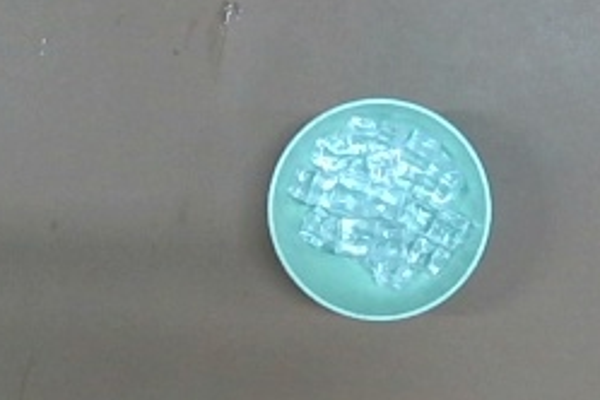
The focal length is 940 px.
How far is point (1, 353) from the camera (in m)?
0.629
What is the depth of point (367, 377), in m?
0.625
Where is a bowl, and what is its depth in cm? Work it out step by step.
Pixel: (333, 280)
Edge pixels: (268, 209), (490, 209)
Size in pixels = 490 - 268 = 222 px
Real size ≈ 13.7 cm
Distance from the camera = focal length * real size / size in pixels = 940 * 13.7 / 222 = 58.0 cm
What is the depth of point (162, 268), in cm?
62.3
